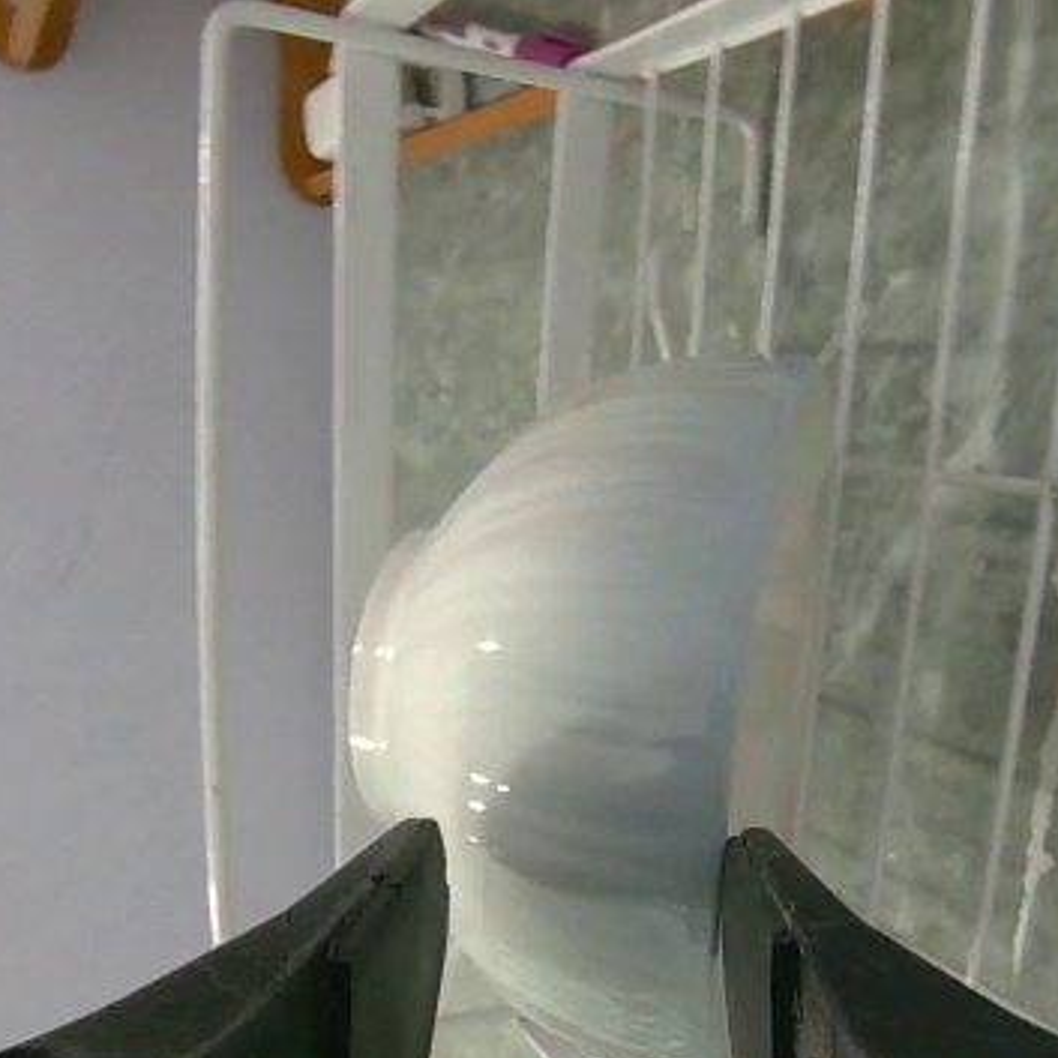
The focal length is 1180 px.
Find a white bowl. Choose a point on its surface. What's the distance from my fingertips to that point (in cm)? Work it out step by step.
Where the fingertips would meet: at (603, 838), depth: about 14.9 cm
White bowl: at (588, 654), depth: about 14.7 cm
Ahead = object depth - fingertip depth = 14.7 - 14.9 = -0.2 cm
Right of the fingertips: about -0.2 cm
Down from the fingertips: about -2.3 cm
Straight-line distance = sqrt(ahead^2 + right^2 + down^2) = sqrt((-0.2)^2 + (-0.2)^2 + (-2.3)^2) = 2.3 cm
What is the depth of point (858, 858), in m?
0.29
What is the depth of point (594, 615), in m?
0.15
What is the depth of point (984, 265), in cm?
24.5
